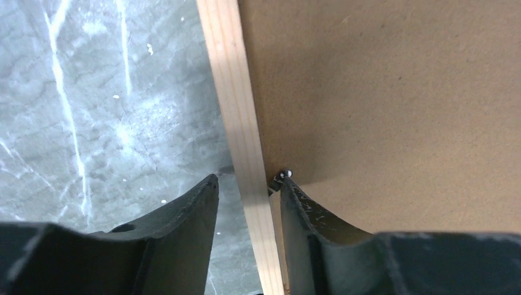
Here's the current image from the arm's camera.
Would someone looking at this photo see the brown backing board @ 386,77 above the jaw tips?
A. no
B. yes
B.
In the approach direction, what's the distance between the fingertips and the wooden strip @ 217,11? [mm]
11 mm
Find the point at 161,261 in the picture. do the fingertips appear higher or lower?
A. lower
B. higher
B.
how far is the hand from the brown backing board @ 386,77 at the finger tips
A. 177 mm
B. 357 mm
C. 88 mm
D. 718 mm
C.
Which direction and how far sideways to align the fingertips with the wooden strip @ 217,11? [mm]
left by 8 mm
